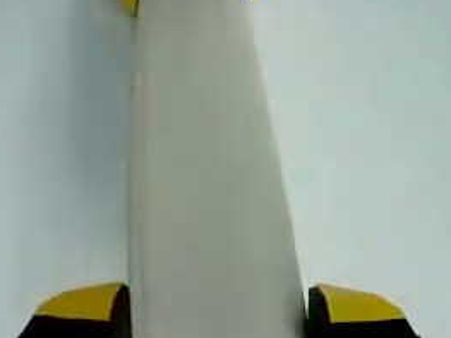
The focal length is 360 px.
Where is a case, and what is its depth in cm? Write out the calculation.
Position in the image: (201, 196)
Endpoints: (129, 169), (279, 162)
Span in pixels = sqrt((279 - 129)^2 + (169 - 162)^2) = 150 px
Actual span: about 5.5 cm
Depth = focal length * actual span / span in pixels = 360 * 5.5 / 150 = 13.2 cm
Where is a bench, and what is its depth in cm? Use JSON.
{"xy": [432, 162], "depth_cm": 18.7}
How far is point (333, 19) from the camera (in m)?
0.243
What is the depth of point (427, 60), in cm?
23.5
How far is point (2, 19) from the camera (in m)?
0.210
